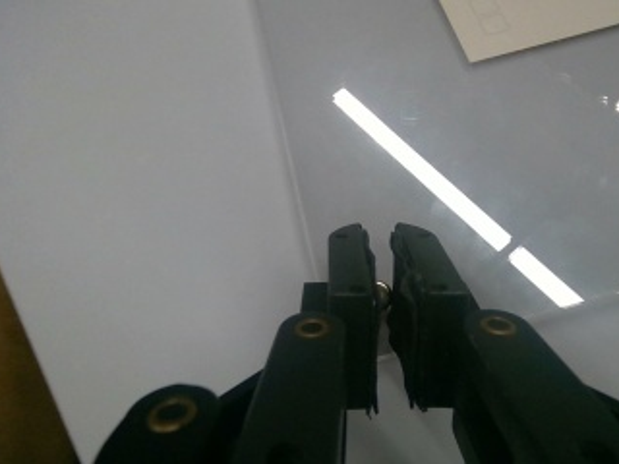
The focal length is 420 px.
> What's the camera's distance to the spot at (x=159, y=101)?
I'd estimate 16.5cm.
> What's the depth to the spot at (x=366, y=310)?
Close to 7.6cm.
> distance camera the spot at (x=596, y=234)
Approximately 11.6cm.
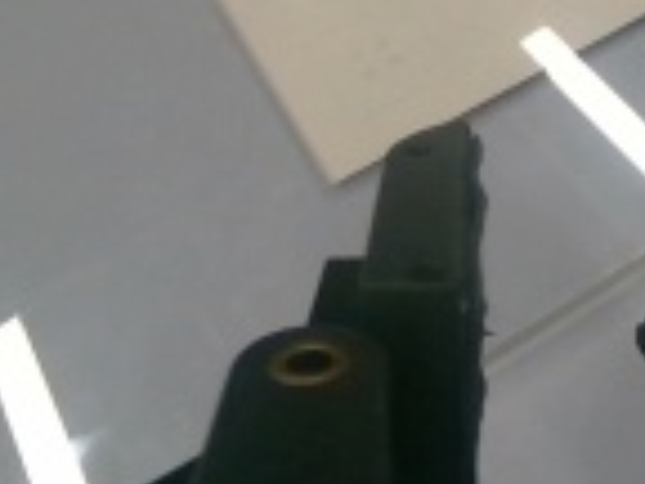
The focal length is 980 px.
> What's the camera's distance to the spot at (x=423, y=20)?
I'd estimate 21.1cm.
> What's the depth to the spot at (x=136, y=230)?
Close to 20.0cm.
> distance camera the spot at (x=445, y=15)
Approximately 21.0cm.
